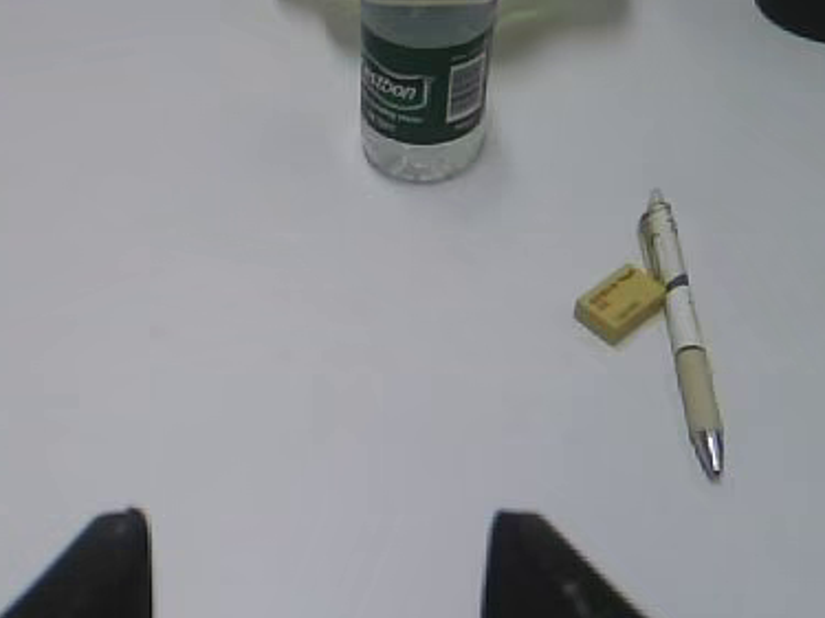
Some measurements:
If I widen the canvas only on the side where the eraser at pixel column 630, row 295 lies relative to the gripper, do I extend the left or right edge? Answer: Right.
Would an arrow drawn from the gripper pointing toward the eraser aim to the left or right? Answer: Right.
